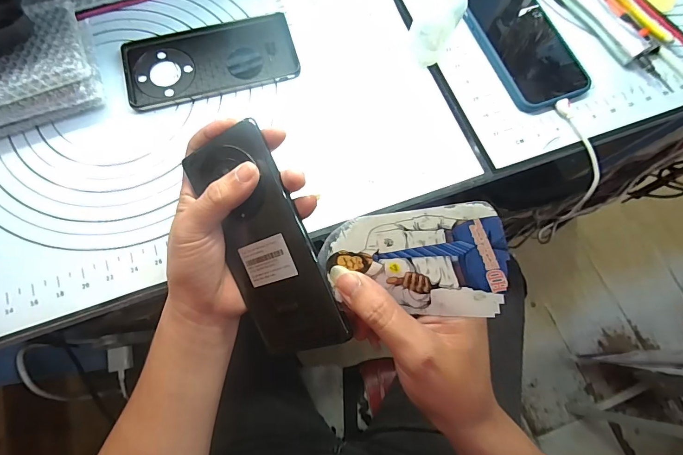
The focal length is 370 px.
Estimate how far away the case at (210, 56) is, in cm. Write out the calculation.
Edge pixels: (125, 78), (294, 45)
Real size ≈ 17.0 cm
Size in pixels = √((294 - 125)² + (78 - 45)²) = 172 px
Distance from the camera = focal length × real size / size in pixels = 370 × 17.0 / 172 = 36.6 cm
